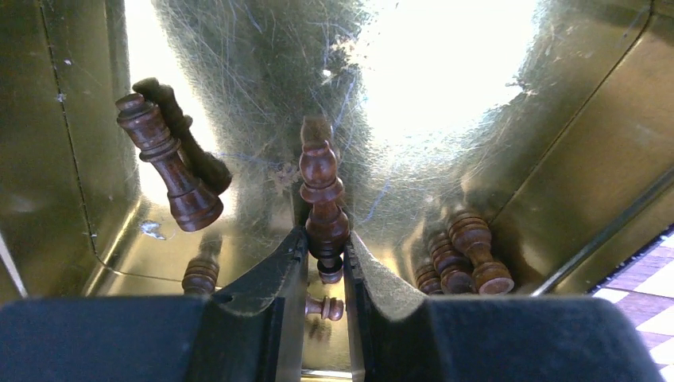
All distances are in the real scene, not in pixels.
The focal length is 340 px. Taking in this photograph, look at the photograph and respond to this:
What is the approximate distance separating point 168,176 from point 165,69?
3.5cm

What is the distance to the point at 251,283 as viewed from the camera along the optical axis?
0.085m

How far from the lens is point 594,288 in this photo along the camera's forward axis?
10.3cm

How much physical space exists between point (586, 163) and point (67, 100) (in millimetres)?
169

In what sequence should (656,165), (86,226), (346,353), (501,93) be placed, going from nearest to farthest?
(656,165) < (501,93) < (86,226) < (346,353)

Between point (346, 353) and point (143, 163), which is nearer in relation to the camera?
point (143, 163)

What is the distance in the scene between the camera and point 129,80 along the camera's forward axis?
0.106 metres

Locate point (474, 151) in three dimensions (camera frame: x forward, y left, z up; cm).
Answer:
(12.8, -5.4, 1.6)

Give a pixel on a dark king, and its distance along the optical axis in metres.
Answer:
(166, 163), 0.116 metres

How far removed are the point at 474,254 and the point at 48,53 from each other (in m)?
0.160

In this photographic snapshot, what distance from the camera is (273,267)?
96 millimetres

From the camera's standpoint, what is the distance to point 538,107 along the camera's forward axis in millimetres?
117

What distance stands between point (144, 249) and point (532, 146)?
167 millimetres

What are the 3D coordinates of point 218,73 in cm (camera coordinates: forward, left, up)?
(10.6, 3.5, 3.7)

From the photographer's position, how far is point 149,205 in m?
0.139

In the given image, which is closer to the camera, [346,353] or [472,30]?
[472,30]

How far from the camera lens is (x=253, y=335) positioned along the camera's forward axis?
46 mm

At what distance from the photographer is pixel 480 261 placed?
0.137m
